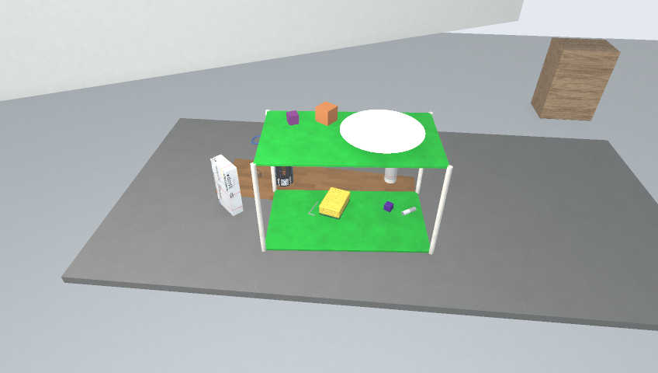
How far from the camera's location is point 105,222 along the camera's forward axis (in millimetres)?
1356

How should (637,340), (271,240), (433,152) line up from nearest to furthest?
(433,152), (271,240), (637,340)

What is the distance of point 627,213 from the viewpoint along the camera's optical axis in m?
1.405

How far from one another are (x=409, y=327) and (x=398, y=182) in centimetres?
92.8

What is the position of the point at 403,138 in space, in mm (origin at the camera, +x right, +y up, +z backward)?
(202, 130, -1163)

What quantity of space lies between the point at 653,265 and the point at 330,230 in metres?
0.939

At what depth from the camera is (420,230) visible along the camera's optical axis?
132.6cm

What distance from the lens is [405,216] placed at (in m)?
1.377

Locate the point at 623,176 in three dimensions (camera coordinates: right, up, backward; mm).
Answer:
(1077, 35, -1563)

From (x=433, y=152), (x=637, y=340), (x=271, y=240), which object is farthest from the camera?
(x=637, y=340)

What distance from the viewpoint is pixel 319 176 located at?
1.555 m

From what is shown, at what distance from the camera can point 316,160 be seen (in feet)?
3.565

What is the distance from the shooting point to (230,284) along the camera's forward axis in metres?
1.165

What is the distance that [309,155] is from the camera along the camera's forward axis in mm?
1106

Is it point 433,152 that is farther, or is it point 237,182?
point 237,182

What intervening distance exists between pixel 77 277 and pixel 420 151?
3.287ft

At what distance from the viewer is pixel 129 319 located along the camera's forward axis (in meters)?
2.133

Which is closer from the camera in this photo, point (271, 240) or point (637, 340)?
point (271, 240)

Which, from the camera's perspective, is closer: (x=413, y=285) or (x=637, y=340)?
(x=413, y=285)

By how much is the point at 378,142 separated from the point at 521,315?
580mm

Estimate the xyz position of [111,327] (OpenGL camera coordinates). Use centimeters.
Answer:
(-106.9, -69.2, -209.8)

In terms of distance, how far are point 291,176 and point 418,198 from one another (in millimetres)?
443

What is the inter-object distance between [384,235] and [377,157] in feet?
1.018
